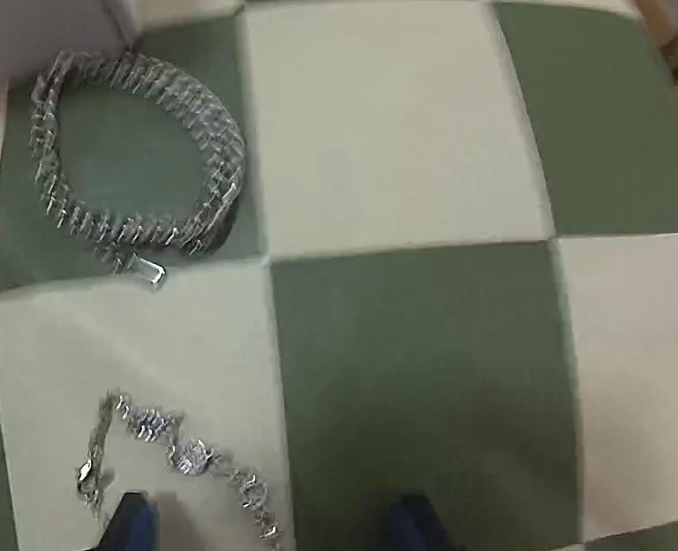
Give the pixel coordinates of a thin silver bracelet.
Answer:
[206,518]

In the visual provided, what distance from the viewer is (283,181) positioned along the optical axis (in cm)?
13.6

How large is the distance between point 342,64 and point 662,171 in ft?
0.326

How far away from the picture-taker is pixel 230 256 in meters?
0.131

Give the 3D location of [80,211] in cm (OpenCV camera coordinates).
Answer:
(-6.7, -1.9, 13.2)

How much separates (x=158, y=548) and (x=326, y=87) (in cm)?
12.7

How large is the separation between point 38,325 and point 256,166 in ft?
0.229

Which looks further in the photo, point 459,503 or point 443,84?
point 443,84

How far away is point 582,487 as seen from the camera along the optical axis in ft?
0.401

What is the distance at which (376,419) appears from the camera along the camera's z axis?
0.407ft

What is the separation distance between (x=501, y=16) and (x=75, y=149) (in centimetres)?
13.2

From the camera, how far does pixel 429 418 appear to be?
0.409 feet

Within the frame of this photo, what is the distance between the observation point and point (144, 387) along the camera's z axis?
0.404 feet

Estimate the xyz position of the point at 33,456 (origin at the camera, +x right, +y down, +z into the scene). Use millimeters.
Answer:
(-78, 45, 118)

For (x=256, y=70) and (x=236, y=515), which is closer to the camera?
(x=236, y=515)

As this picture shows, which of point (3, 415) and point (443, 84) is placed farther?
point (443, 84)

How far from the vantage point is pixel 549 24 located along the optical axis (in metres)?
0.152

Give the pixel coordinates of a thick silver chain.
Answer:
(135,165)

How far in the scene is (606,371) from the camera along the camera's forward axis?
0.424 ft
